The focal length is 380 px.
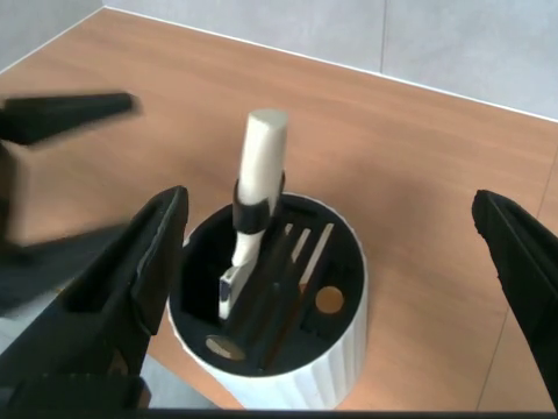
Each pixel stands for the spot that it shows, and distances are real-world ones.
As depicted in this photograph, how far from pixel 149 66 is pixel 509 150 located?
2.460 ft

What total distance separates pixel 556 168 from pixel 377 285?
331mm

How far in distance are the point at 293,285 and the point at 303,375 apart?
2.29 inches

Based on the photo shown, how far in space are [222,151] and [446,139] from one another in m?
0.376

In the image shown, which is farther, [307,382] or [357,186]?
[357,186]

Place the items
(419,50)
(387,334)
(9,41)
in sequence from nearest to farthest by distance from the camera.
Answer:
(387,334) < (419,50) < (9,41)

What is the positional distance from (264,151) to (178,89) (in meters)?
0.718

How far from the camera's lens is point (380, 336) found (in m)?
0.444

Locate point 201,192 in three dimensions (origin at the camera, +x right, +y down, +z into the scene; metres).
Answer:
(-0.123, -0.028, 0.623)

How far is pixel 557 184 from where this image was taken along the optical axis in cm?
52.1

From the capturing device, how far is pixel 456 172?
0.558 m

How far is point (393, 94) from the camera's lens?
683 mm

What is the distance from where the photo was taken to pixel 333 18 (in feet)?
2.225

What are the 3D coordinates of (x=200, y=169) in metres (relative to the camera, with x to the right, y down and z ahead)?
(-0.131, -0.068, 0.655)

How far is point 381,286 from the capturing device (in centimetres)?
47.9

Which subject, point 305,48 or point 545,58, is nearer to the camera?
point 545,58

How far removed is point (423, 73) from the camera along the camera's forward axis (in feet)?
2.158

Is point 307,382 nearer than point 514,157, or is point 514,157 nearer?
point 307,382

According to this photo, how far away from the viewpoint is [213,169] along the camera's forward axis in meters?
0.650

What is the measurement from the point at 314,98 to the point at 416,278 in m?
0.394

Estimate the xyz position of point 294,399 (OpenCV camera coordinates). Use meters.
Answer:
(0.012, 0.140, 0.280)

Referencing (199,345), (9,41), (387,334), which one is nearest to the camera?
(199,345)

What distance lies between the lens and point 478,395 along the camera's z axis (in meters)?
0.392
